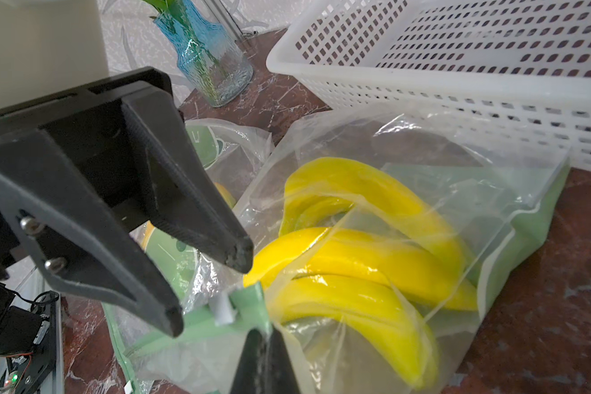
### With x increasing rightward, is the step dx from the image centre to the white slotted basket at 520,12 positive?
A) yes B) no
A

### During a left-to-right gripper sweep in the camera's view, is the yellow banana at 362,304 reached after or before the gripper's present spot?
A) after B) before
A

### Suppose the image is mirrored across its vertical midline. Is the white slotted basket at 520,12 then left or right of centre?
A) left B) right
A

